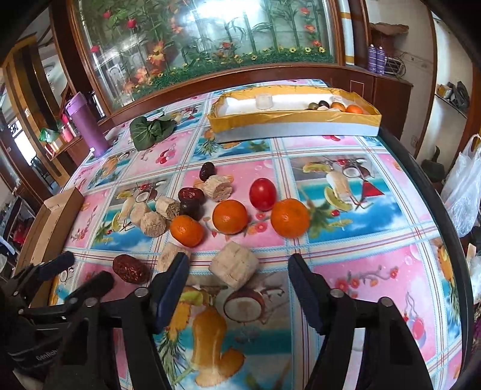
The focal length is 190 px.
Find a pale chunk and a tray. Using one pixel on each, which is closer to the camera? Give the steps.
Pale chunk: pixel (234, 267), depth ≈ 12.8 cm
Tray: pixel (301, 121), depth ≈ 24.1 cm
Compare the depths: 12.8 < 24.1
Closer to the camera: pale chunk
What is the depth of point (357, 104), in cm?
27.3
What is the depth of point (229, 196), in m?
0.212
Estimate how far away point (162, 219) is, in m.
0.191
